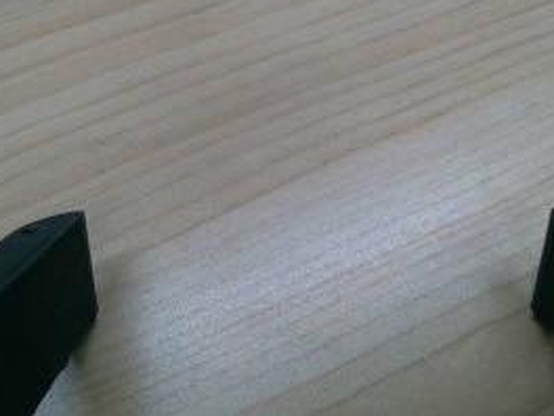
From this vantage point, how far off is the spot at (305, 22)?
14.5 cm

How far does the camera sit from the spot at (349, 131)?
12.7 cm

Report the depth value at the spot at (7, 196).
11.5 cm

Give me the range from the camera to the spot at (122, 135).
12.4 cm

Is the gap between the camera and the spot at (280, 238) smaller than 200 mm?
yes

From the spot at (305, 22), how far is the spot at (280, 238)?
7.4 cm

